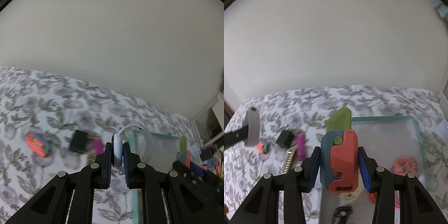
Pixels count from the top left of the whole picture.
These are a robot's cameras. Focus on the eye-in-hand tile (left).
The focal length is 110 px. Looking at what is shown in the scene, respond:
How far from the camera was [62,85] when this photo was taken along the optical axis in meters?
0.37

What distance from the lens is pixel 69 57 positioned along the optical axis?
36.7 cm

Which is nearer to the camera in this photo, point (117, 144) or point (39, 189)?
point (117, 144)

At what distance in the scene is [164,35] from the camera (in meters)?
0.28

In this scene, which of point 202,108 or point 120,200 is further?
point 202,108

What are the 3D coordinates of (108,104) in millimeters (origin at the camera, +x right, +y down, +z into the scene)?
(-12, -29, 383)

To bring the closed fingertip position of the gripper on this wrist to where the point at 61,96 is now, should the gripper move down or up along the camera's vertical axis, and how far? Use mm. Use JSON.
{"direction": "up", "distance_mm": 98}

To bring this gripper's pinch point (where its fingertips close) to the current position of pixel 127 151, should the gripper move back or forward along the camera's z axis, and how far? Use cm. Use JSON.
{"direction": "back", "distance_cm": 3.3}

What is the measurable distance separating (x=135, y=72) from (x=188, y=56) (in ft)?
0.80

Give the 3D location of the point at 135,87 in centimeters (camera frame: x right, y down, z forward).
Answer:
(9.9, -10.7, 44.0)

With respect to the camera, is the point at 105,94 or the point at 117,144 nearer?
the point at 117,144

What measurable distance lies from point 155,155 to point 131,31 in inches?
17.00

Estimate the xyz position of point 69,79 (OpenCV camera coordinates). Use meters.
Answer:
(-0.174, -0.134, 0.400)

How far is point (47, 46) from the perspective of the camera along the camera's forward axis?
1.068 feet

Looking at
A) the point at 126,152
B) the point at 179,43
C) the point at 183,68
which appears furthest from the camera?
the point at 183,68

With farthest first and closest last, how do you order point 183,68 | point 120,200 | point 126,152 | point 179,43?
point 183,68, point 179,43, point 120,200, point 126,152

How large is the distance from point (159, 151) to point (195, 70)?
39.3cm

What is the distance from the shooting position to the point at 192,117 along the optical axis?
539 mm

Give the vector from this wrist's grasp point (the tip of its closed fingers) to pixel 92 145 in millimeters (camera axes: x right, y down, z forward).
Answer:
(-57, 44, 139)

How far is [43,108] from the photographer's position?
11.20 inches

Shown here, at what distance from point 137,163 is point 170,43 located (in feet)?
1.39

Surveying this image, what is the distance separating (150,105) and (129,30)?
331mm

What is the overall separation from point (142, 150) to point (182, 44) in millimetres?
425

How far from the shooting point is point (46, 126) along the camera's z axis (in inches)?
10.01

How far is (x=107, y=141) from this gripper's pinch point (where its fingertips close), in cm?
16.8

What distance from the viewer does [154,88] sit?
432mm

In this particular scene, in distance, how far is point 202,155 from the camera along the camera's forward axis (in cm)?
31.5
